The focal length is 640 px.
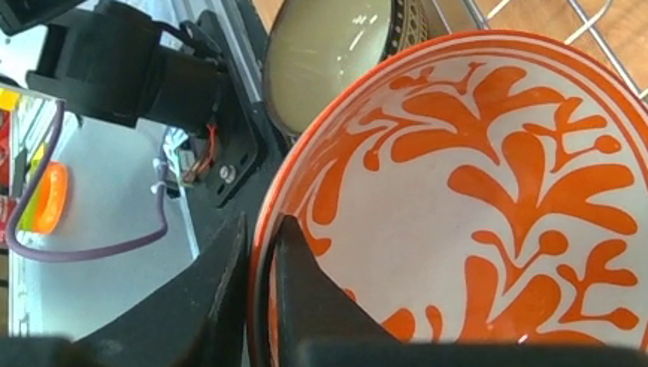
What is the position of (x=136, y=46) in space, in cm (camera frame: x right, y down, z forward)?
(-13.8, -10.0, 46.0)

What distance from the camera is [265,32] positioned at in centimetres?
52.0

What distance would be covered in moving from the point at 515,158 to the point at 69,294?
2.169 ft

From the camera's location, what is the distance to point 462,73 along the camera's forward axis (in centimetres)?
15.8

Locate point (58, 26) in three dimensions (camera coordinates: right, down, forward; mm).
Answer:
(-193, -114, 450)

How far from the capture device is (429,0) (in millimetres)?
384

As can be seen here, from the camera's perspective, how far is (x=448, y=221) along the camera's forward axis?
180 mm

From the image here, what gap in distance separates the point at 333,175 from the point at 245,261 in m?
0.05

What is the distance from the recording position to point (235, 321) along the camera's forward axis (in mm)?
101

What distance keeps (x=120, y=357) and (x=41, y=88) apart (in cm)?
43.7

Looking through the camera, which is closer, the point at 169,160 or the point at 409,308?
the point at 409,308

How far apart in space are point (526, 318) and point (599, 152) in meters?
0.05

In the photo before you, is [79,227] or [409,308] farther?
[79,227]

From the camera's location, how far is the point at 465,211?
0.595ft

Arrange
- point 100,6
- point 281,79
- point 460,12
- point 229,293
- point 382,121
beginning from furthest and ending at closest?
1. point 100,6
2. point 281,79
3. point 460,12
4. point 382,121
5. point 229,293

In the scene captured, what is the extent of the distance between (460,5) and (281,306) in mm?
305

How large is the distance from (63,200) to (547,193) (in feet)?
2.41

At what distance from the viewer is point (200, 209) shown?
1.742 ft

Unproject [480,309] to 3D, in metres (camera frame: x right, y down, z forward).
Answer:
(0.042, 0.034, 0.181)

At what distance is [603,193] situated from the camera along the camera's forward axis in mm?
171

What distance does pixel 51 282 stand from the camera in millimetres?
782

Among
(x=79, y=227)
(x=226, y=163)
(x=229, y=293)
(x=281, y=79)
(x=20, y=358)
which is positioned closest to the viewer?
(x=20, y=358)
